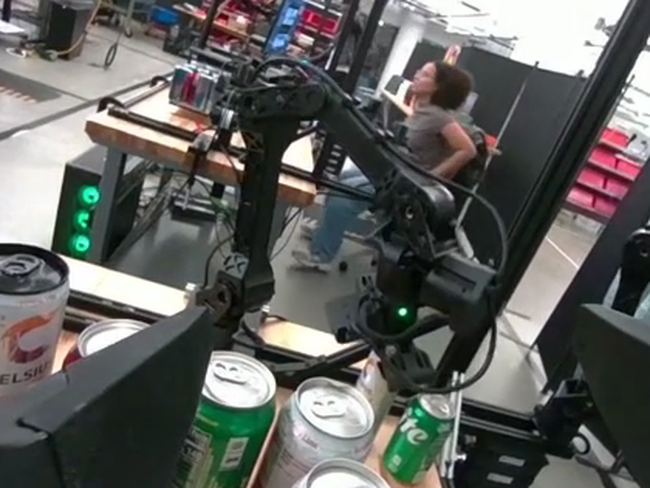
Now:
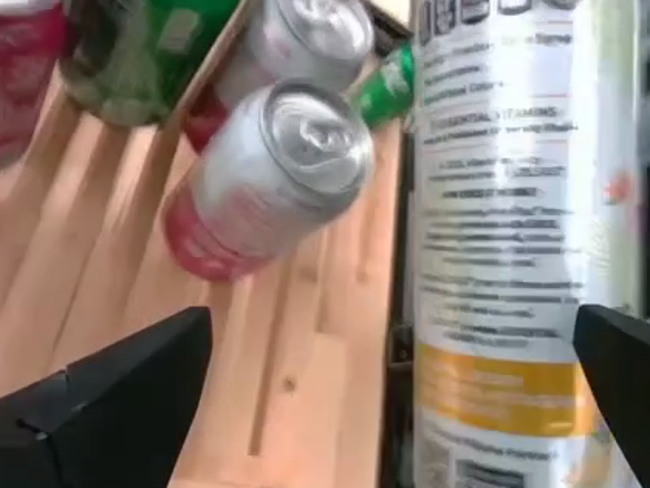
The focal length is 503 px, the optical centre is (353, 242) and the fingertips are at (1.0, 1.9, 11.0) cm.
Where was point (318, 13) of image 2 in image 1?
[329, 408]
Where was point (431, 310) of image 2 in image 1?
out of view
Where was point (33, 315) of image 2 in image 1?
out of view
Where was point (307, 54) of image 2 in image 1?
[329, 440]
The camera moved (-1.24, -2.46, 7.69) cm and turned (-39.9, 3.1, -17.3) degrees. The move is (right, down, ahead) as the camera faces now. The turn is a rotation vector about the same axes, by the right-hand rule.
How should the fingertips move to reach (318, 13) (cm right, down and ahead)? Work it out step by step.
In image 1: (329, 408)
Lens distortion: small, but the point shifts too little to triangulate reliably
Depth by eye ~ 23.1 cm
Right of the camera = (x - centre x) * depth / focal length = (318 - 353) * 23.1 / 503 = -1.6 cm
Down from the camera = (y - centre y) * depth / focal length = (13 - 242) * 23.1 / 503 = -10.5 cm
Offset = (right, down, depth) - fingertips = (-1.6, -10.5, 23.1) - (1.0, 1.9, 11.0) = (-2.6, -12.4, 12.1) cm
Would closing now pinch that exact spot? no
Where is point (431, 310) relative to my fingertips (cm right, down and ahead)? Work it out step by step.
In image 1: out of view, so can't triangulate
Depth by eye ~ 12.7 cm
Right of the camera = (x - centre x) * depth / focal length = (431 - 353) * 12.7 / 503 = 2.0 cm
Down from the camera = (y - centre y) * depth / focal length = (310 - 242) * 12.7 / 503 = 1.7 cm
Offset = (right, down, depth) - fingertips = (2.0, 1.7, 12.7) - (1.0, 1.9, 11.0) = (1.0, -0.2, 1.7) cm
Would closing now pinch that exact spot? no
